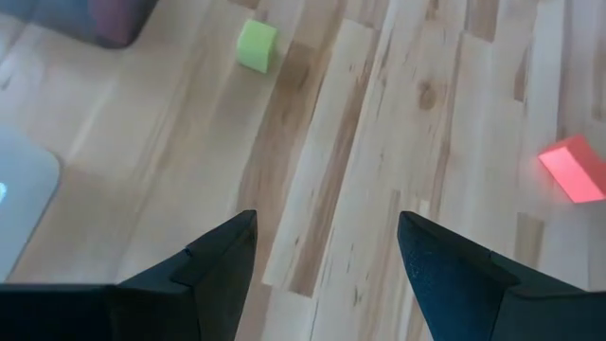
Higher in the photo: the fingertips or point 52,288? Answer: the fingertips
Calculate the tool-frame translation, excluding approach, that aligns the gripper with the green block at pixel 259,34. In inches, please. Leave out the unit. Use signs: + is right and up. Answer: -2.0, 3.1
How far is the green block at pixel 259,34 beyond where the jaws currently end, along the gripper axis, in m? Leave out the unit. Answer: 0.199
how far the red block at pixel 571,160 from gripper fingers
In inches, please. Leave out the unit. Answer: 12.3
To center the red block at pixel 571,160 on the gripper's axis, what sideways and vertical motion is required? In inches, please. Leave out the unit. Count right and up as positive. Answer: 9.8, -1.3
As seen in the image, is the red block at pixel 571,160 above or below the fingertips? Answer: above
